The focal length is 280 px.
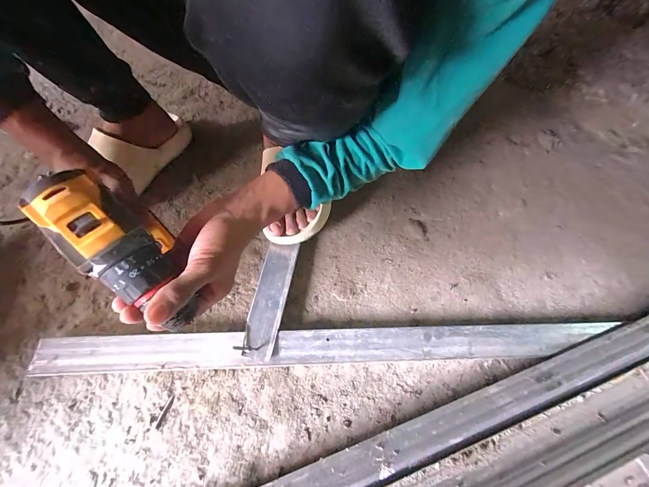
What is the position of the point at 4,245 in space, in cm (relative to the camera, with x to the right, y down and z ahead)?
(-50.7, 0.3, 45.1)

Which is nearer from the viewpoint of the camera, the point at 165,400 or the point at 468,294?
the point at 165,400

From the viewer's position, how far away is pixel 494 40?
195 millimetres

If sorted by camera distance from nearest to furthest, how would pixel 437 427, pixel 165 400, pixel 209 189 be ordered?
pixel 437 427
pixel 165 400
pixel 209 189

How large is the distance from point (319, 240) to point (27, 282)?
1.485 ft

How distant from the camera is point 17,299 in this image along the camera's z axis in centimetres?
41.8

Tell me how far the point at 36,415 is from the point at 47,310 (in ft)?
0.457

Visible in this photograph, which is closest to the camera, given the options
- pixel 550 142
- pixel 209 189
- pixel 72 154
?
pixel 72 154

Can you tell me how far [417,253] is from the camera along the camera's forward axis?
0.498 m

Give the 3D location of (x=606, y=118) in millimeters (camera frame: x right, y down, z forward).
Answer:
(689, -305, 695)

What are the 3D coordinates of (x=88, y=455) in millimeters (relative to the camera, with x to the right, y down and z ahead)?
(-286, 258, 345)

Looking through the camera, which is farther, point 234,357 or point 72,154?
point 234,357

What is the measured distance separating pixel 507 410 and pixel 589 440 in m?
0.091

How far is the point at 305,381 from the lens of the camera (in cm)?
39.3

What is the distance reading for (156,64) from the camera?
0.683 m

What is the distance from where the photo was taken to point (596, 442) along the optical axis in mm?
332

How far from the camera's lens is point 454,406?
0.356m

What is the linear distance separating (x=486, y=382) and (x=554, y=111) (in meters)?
0.713

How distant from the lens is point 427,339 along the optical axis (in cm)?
40.8

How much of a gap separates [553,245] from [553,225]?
1.99 inches

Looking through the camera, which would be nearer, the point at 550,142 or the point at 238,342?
the point at 238,342

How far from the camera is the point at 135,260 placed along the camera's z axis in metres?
0.232

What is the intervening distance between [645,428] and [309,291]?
45.1cm
